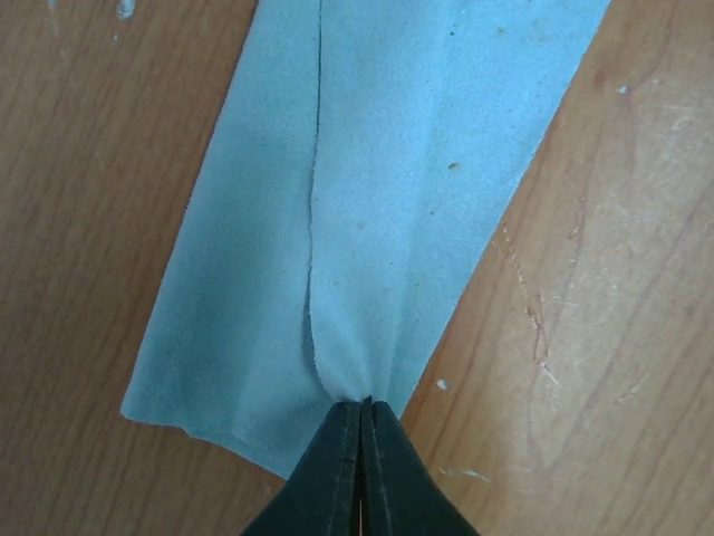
Is the camera more than 6.3 centimetres away from the folded light-blue cloth @ (391, 168)? Answer: Yes
From the camera, how far is the surface at (507, 361)? Reply in plain English. Answer: Maybe 9.7 centimetres.
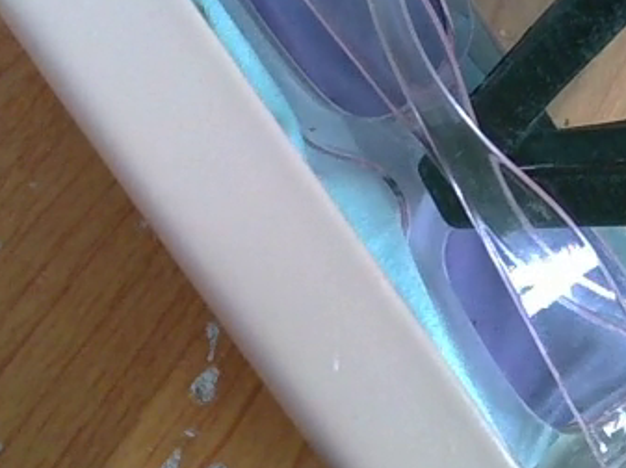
Is the camera more than 6.1 centimetres away from the surface at (26, 424)? Answer: Yes
From the camera, how far is the surface at (548, 322)? Reply in plain English. Answer: Maybe 13.8 centimetres.
